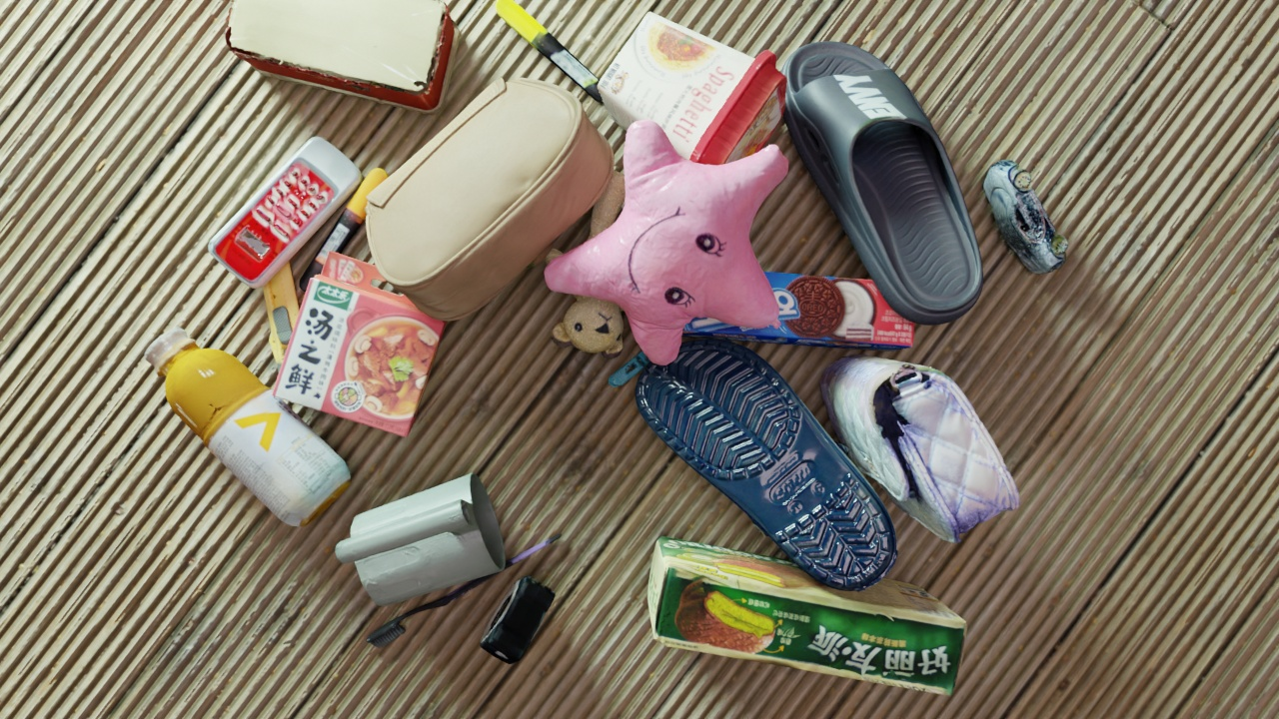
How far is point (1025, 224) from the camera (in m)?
0.771
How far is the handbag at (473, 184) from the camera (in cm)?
73.7
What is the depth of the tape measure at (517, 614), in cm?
76.3
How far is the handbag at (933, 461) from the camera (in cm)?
71.0
